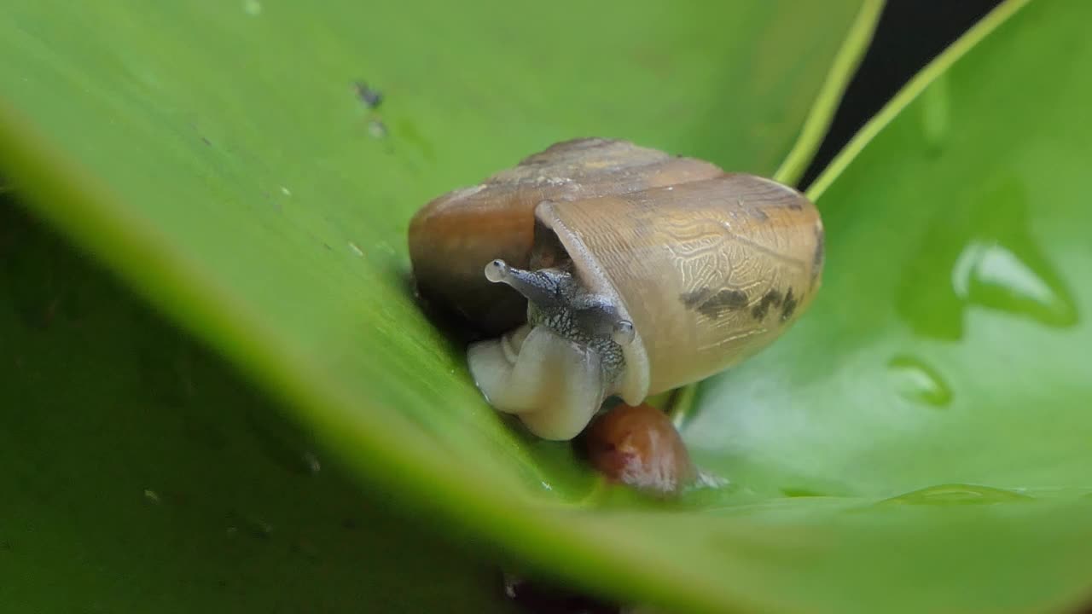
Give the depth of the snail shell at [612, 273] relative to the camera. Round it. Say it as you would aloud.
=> Five centimetres
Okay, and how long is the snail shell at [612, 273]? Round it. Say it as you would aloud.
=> Two centimetres
